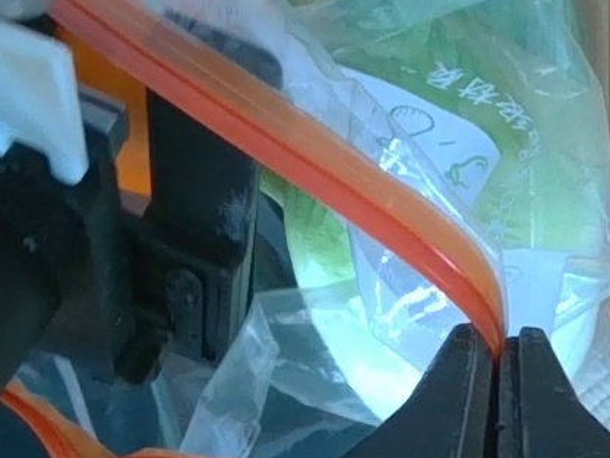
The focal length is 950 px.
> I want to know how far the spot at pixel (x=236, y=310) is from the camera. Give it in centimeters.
21.5 cm
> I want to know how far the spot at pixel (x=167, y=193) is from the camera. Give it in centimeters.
19.2 cm
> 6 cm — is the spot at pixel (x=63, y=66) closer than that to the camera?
no
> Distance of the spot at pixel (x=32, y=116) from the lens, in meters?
0.149 m
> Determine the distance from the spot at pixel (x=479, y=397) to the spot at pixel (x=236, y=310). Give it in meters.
0.110 m
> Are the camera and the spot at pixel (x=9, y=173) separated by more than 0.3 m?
no
